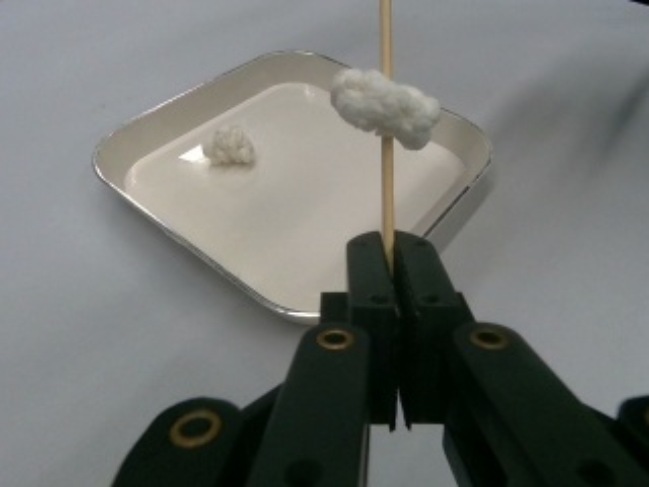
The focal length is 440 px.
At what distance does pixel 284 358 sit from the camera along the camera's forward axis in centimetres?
16.0

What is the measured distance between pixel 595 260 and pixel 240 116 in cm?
19.7

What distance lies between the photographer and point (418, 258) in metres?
0.092

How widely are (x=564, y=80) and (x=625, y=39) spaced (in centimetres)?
10.4

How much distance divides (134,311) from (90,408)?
0.038 m

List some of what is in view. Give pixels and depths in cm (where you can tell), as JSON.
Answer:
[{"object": "skewer", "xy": [384, 153]}, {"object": "tray", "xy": [220, 222], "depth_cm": 20.0}]

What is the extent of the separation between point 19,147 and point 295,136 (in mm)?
142

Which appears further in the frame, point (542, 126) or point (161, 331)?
point (542, 126)

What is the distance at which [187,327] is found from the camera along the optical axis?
6.57 inches

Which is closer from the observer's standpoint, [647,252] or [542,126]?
[647,252]

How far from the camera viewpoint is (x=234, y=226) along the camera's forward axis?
0.650 ft

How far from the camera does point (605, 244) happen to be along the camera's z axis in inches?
7.93

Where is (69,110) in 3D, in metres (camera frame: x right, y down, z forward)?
(-0.144, -0.076, 0.254)

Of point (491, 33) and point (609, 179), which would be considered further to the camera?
point (491, 33)

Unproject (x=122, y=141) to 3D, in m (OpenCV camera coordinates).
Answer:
(-0.096, -0.049, 0.213)

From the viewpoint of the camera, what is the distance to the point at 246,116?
0.252 metres

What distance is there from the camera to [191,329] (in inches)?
6.55

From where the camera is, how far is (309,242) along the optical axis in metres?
0.193
